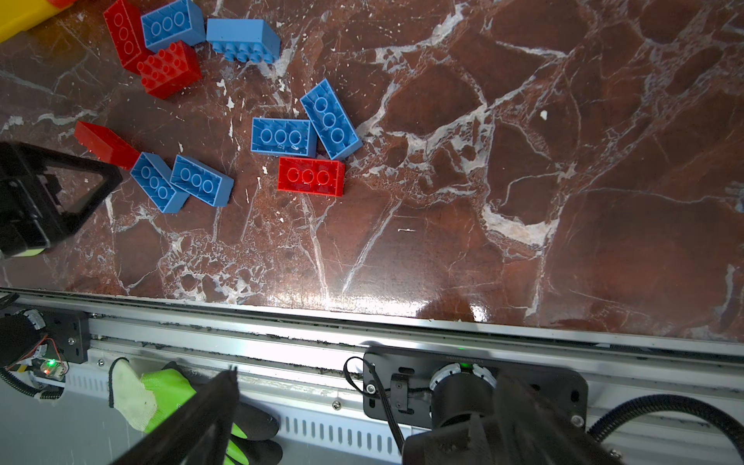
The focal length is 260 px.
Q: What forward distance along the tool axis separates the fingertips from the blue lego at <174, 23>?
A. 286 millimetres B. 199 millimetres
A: A.
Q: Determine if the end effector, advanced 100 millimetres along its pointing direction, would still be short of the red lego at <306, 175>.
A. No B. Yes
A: B.
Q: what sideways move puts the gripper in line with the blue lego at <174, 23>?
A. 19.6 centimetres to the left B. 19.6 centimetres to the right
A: A.
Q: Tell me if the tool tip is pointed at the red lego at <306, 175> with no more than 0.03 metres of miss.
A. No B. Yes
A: A.
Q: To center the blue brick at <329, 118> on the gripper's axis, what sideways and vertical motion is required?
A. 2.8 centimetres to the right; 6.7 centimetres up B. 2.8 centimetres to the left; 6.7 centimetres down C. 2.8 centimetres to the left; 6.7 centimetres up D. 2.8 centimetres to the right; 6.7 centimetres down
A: C.
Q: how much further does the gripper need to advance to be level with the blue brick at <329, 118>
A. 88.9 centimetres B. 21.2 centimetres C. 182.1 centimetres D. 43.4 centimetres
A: B.
